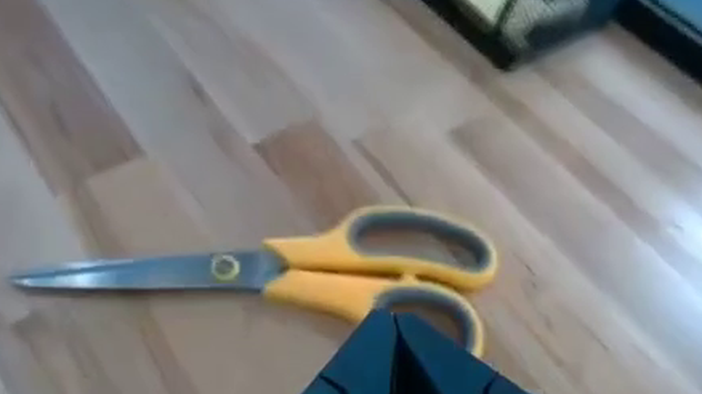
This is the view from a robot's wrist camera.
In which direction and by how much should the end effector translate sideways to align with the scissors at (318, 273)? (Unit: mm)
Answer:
It's 23 mm to the left.
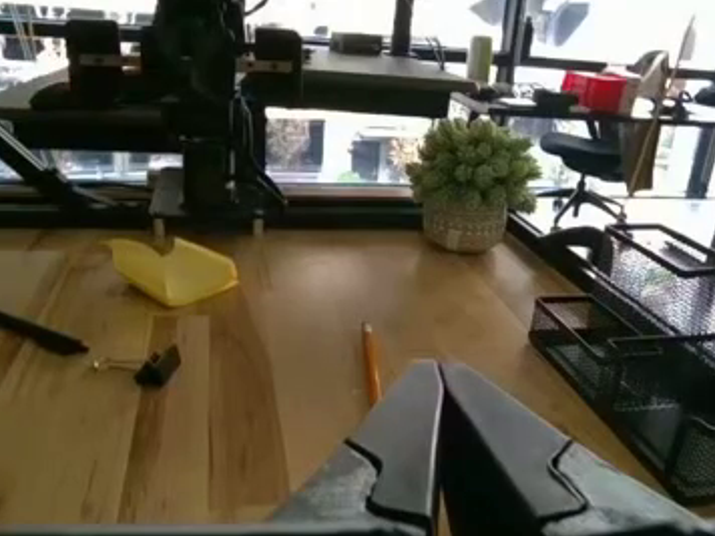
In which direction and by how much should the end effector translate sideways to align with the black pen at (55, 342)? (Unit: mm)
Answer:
It's 248 mm to the left.
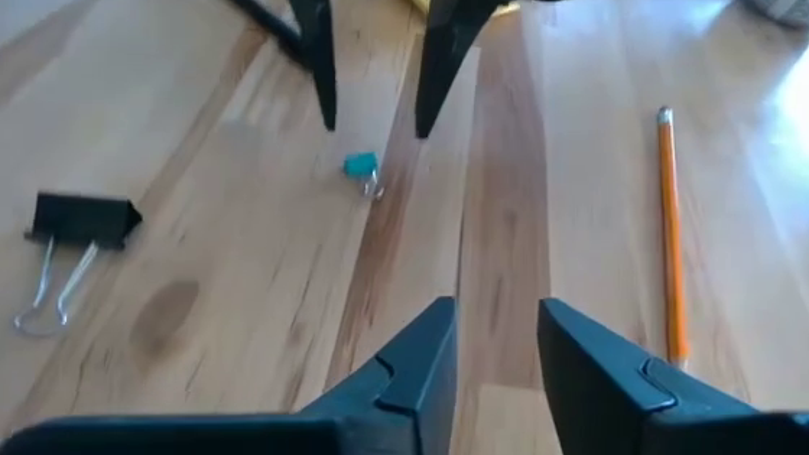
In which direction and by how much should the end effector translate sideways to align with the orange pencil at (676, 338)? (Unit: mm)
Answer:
It's 85 mm to the right.
